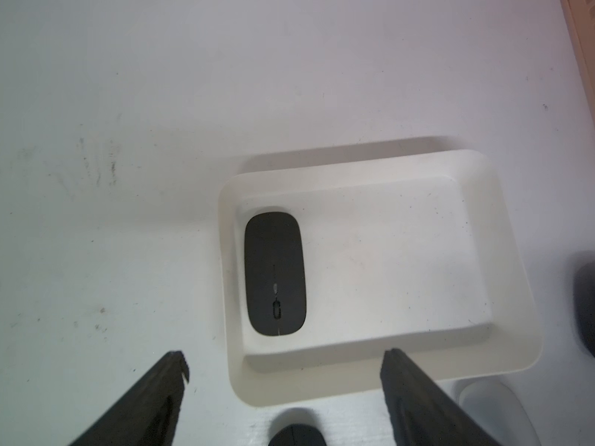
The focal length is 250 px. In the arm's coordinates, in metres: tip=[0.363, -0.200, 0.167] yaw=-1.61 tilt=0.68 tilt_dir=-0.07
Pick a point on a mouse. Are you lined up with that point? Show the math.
Mouse: at (275, 272)
Going straight down, the gripper lands at: (282, 311)
Error right in the picture ≈ -0.006 m
Error up in the picture ≈ 0.033 m
Picture right, in the arm's axes = (cos(yaw), sin(yaw)) = (cos(-1.61), sin(-1.61)) = (-0.039, -0.999)
Picture up, in the arm's axes = (-sin(yaw), cos(yaw)) = (0.999, -0.039)
Move = error right × picture right + error up × picture up = -0.006 × (-0.039, -0.999) + 0.033 × (0.999, -0.039) = (0.033, 0.005) m
Target = tip + move = (0.363, -0.200) + (0.033, 0.005) = (0.396, -0.195) m
Distance to move = √(0.033² + 0.005²) = 0.033 m
Lined up (within 0.02 m)? 0.033 ≥ 0.02, so no
